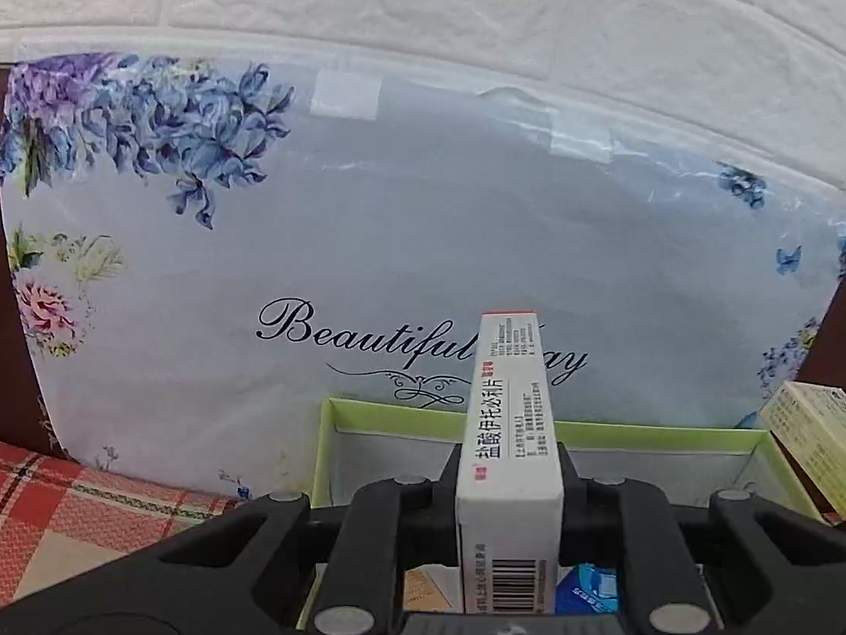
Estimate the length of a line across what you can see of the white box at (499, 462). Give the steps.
Real size ≈ 1.8 cm
Edges: (460, 460), (560, 466)
Apparent size = √((560 − 460)² + (466 − 460)²) = 100 px
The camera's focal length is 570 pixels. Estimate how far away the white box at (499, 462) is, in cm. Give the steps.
Depth = focal length × real size / apparent size = 570 × 1.8 / 100 = 10.3 cm
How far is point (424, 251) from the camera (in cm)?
26.5
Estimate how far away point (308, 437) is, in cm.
31.1
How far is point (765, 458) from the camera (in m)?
0.34
